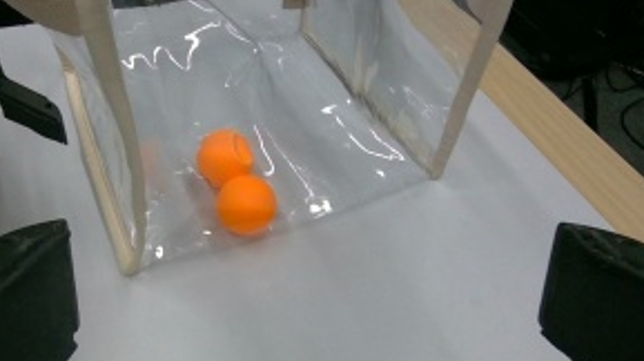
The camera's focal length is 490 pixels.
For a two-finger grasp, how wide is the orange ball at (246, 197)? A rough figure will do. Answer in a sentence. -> The orange ball at (246, 197) is roughly 4cm across.
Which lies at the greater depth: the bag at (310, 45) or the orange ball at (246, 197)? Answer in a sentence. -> Comparing the orange ball at (246, 197) and the bag at (310, 45), the more distant object is the bag.
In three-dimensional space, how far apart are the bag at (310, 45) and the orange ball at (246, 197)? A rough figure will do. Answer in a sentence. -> The real-world distance between the bag at (310, 45) and the orange ball at (246, 197) is approximately 22cm.
